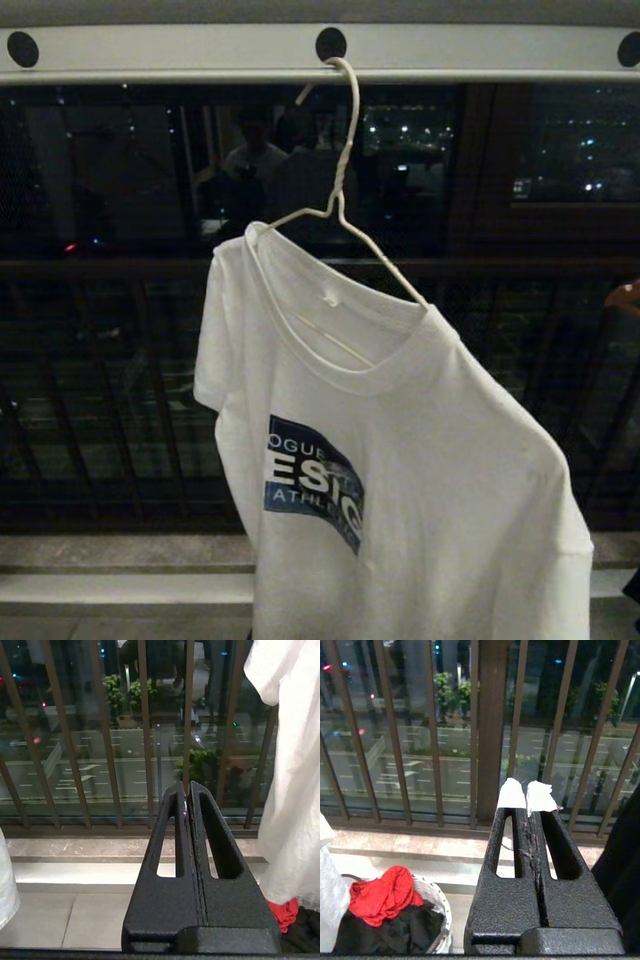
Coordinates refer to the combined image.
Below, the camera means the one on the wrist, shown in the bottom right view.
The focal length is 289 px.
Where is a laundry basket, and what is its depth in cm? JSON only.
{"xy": [438, 906], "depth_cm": 84.3}
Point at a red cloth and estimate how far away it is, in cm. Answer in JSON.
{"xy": [383, 895], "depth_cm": 84.0}
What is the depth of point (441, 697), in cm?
83.2
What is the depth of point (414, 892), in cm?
88.4
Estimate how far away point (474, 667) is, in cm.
75.9
